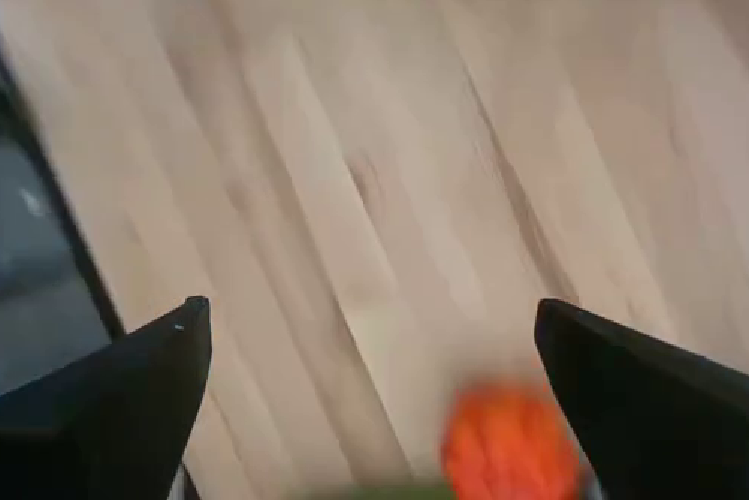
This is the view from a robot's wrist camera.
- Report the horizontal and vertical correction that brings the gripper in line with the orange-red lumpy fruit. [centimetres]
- 8.4 cm right / 15.0 cm down.
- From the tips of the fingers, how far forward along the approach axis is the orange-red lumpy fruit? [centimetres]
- 10.4 cm.
